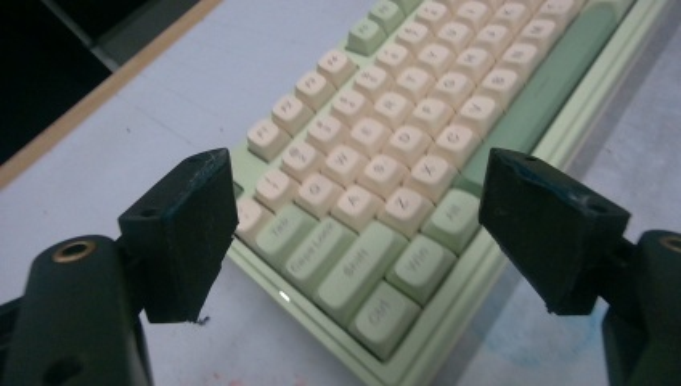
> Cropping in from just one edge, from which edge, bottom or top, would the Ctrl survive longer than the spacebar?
top
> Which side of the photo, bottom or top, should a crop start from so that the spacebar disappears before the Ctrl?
top
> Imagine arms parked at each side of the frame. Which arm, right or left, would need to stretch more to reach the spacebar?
left
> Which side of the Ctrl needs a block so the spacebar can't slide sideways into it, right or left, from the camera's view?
right
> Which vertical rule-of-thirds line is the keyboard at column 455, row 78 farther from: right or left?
left
